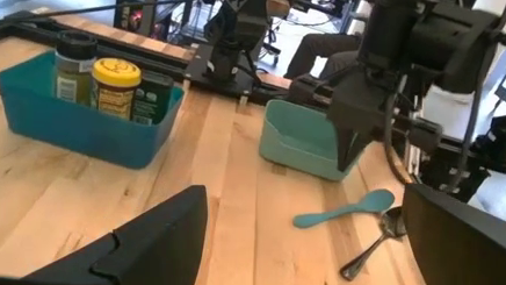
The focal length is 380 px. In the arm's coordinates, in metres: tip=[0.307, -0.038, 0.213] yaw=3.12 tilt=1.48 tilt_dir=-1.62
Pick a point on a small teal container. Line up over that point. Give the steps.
Small teal container: pixel (47, 119)
Where the gripper would land: below the picture
Offset right in the picture ≈ -0.228 m
Offset up in the picture ≈ 0.293 m
Picture right, in the arm's axes = (cos(yaw), sin(yaw)) = (cos(3.12), sin(3.12)) = (-1.000, 0.022)
Picture up, in the arm's axes = (-sin(yaw), cos(yaw)) = (-0.022, -1.000)
Move = offset right × picture right + offset up × picture up = -0.228 × (-1.000, 0.022) + 0.293 × (-0.022, -1.000) = (0.222, -0.298) m
Goal = tip + move = (0.307, -0.038) + (0.222, -0.298) = (0.529, -0.336) m
Length of the move = √(0.222² + (-0.298)²) = 0.372 m
Lined up to begin with (within 0.02 m)? 0.372 ≥ 0.02, so no
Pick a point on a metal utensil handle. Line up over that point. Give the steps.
Metal utensil handle: pixel (351, 270)
Where the gripper would land: below the picture
Offset right in the picture ≈ 0.139 m
Offset up in the picture ≈ 0.219 m
Picture right, in the arm's axes = (cos(yaw), sin(yaw)) = (cos(3.12), sin(3.12)) = (-1.000, 0.022)
Picture up, in the arm's axes = (-sin(yaw), cos(yaw)) = (-0.022, -1.000)
Move = offset right × picture right + offset up × picture up = 0.139 × (-1.000, 0.022) + 0.219 × (-0.022, -1.000) = (-0.144, -0.216) m
Goal = tip + move = (0.307, -0.038) + (-0.144, -0.216) = (0.163, -0.254) m
Length of the move = √((-0.144)² + (-0.216)²) = 0.260 m
Lined up to begin with (within 0.02 m)? 0.260 ≥ 0.02, so no
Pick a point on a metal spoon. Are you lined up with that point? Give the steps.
Metal spoon: pixel (392, 223)
Where the gripper would land: below the picture
Offset right in the picture ≈ 0.212 m
Offset up in the picture ≈ 0.314 m
Picture right, in the arm's axes = (cos(yaw), sin(yaw)) = (cos(3.12), sin(3.12)) = (-1.000, 0.022)
Picture up, in the arm's axes = (-sin(yaw), cos(yaw)) = (-0.022, -1.000)
Move = offset right × picture right + offset up × picture up = 0.212 × (-1.000, 0.022) + 0.314 × (-0.022, -1.000) = (-0.219, -0.309) m
Goal = tip + move = (0.307, -0.038) + (-0.219, -0.309) = (0.088, -0.347) m
Length of the move = √((-0.219)² + (-0.309)²) = 0.379 m
Lined up (within 0.02 m)? 0.379 ≥ 0.02, so no
